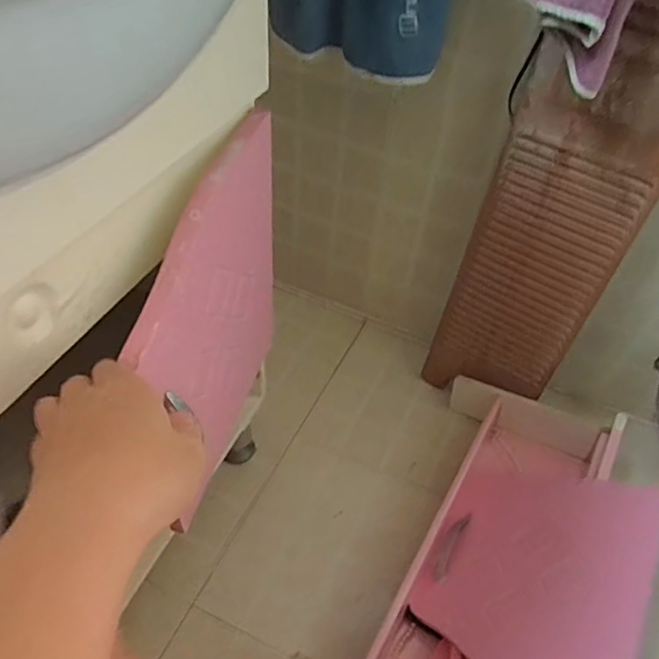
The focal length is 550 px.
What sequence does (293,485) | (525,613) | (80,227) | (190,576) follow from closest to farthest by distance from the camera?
(80,227)
(525,613)
(190,576)
(293,485)

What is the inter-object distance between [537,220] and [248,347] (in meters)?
0.405

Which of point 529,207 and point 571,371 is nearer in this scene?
point 529,207

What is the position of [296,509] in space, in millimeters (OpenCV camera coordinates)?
(-48, 262, 776)

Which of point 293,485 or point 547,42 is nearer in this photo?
point 547,42

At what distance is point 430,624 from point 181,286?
0.509 metres

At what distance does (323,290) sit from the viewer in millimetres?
1042

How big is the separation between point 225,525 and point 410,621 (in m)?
0.272

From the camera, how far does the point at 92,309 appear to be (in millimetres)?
378

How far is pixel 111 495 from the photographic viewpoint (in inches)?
9.22

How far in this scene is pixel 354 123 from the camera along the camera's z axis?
809mm

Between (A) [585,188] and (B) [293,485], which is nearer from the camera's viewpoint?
(A) [585,188]

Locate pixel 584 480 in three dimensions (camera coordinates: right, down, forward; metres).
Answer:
(0.329, 0.195, 0.689)

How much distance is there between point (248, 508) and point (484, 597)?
337mm

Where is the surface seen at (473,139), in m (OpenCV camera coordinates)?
(0.190, -0.246, 0.741)

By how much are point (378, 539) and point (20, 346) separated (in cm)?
55.9

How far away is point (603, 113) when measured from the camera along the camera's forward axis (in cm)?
61.5

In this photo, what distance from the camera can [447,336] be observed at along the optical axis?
0.866 m

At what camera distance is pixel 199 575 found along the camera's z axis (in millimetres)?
682

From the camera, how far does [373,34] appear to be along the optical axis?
1.965 feet

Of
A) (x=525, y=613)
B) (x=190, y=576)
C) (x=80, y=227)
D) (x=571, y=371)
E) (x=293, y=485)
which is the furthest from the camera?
(x=571, y=371)

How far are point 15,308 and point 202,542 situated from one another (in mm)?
469

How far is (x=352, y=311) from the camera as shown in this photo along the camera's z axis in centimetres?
101.8
